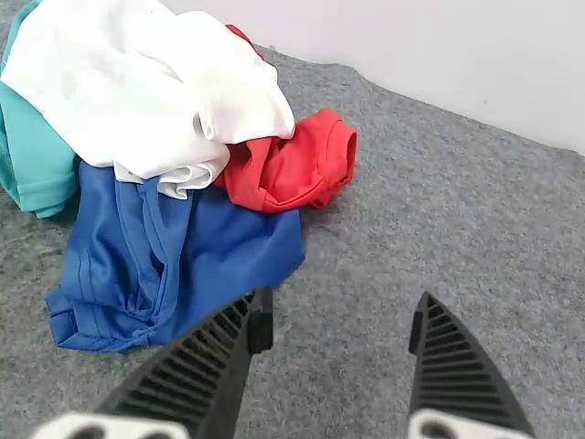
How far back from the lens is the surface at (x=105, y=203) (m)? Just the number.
0.279
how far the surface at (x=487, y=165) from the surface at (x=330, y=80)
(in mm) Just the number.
218
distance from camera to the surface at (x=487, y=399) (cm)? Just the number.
8.5
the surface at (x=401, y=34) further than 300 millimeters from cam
Yes
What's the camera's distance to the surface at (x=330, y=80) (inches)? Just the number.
20.2
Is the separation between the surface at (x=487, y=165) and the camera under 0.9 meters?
Yes
